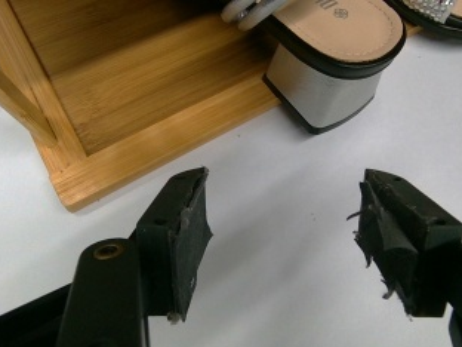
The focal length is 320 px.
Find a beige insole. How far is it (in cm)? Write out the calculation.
Pixel: (350, 28)
Endpoints: (290, 31), (402, 31)
Apparent size = 402 - 290 = 112 px
Physical size ≈ 5.0 cm
Distance from the camera = focal length * physical size / apparent size = 320 * 5.0 / 112 = 14.3 cm
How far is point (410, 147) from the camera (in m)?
0.197
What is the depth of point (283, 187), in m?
0.180
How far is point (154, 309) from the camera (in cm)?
7.6
